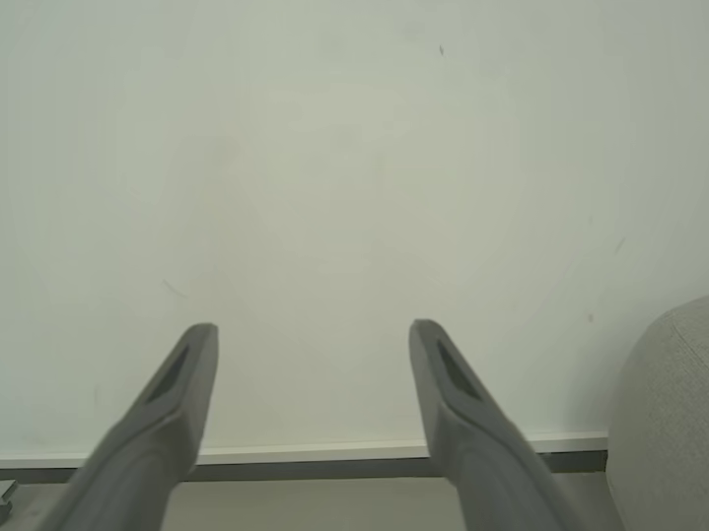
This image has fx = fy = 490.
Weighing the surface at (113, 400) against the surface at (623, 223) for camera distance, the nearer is the surface at (623, 223).
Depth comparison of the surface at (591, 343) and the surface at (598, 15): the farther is the surface at (591, 343).
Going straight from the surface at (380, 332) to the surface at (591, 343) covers 27 centimeters.
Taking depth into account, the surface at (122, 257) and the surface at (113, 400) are 26 centimeters apart.
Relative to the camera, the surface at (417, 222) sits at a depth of 59 centimeters.
